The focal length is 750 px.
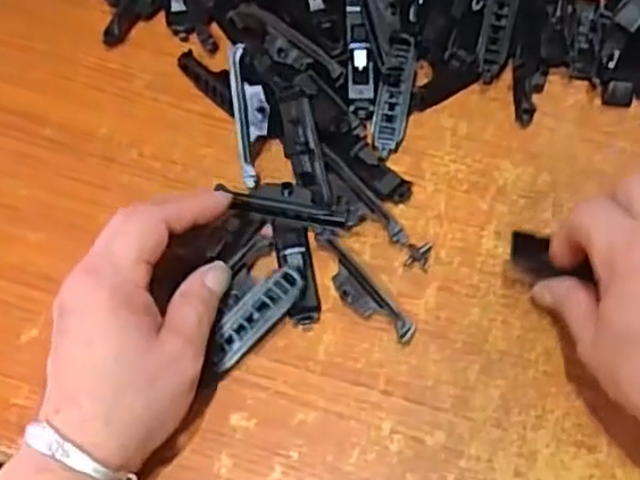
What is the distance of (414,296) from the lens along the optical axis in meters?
0.42

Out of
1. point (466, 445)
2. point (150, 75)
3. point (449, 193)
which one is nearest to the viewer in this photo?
point (466, 445)

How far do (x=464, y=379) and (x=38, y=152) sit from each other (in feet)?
0.94

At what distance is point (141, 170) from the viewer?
1.522 ft

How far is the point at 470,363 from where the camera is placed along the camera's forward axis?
0.40 meters

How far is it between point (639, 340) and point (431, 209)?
0.16 metres

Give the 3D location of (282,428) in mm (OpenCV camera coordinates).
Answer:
(-19, 97, 388)

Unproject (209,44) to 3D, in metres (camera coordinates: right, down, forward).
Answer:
(-0.070, -0.125, 0.495)

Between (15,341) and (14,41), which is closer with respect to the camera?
(15,341)

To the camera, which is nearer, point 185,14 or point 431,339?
point 431,339

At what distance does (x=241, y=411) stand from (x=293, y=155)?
0.15 m

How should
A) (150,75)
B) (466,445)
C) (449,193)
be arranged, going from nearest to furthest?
(466,445), (449,193), (150,75)

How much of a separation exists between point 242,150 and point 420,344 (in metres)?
0.15

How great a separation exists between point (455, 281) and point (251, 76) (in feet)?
0.58

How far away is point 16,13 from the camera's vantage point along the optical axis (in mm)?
524

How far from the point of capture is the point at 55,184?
46.2 centimetres

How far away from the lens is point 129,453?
0.34m

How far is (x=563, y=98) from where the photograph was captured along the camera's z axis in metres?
0.48

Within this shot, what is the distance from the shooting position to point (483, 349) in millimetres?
401

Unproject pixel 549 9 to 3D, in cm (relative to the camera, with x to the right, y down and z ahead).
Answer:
(14.8, -14.8, 47.4)

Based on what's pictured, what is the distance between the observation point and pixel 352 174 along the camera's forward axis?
0.44m

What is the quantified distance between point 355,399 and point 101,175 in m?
0.20
